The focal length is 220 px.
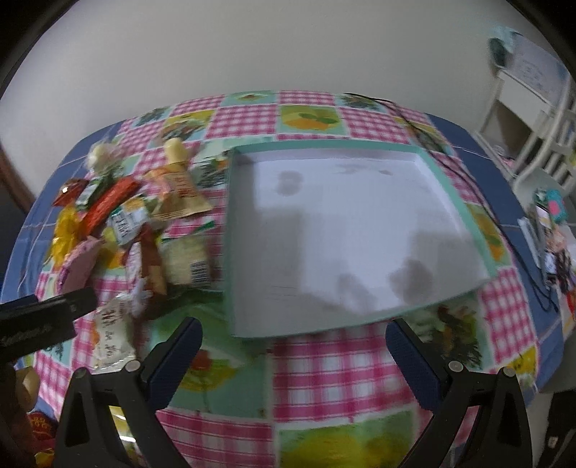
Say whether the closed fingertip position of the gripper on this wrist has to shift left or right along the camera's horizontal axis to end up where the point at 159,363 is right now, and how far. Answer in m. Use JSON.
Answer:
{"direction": "left", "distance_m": 0.050}

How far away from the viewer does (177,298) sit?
0.19 meters

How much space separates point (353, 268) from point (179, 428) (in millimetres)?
219

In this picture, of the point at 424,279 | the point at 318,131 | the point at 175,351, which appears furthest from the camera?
the point at 318,131

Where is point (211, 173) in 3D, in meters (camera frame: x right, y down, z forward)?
(-0.110, -0.110, 0.277)

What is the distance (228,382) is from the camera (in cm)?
15.2

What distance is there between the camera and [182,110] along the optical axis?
1.236 ft

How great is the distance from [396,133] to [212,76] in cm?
43.0

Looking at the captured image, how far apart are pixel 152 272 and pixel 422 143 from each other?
0.47 metres

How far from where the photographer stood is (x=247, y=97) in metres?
0.39

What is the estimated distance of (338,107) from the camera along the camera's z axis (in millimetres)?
379

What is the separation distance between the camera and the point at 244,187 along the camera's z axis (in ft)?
0.84

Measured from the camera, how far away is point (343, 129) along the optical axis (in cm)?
33.3

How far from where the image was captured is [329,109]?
1.216 feet

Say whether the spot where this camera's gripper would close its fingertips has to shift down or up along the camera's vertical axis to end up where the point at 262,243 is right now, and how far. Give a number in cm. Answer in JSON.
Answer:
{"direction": "up", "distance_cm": 4.7}

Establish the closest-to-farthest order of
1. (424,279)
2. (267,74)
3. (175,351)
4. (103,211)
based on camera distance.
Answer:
(175,351)
(424,279)
(103,211)
(267,74)

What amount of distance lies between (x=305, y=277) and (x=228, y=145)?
0.795 ft

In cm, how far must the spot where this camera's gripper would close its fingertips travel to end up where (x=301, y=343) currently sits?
6.0

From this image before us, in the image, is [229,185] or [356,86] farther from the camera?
[356,86]

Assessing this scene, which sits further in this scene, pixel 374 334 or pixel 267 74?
pixel 267 74

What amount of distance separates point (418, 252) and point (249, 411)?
23.0 centimetres

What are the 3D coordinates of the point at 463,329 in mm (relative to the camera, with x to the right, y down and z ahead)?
(184, 82, 175)

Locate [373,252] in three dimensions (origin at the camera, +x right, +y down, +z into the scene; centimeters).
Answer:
(8.4, -0.1, 21.8)

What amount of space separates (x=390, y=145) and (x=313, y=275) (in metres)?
0.24

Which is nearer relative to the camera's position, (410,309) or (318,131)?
(410,309)

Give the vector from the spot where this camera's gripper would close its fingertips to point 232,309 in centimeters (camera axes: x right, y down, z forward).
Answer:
(-4.7, 0.7, 3.4)

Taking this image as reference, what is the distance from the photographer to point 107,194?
246 millimetres
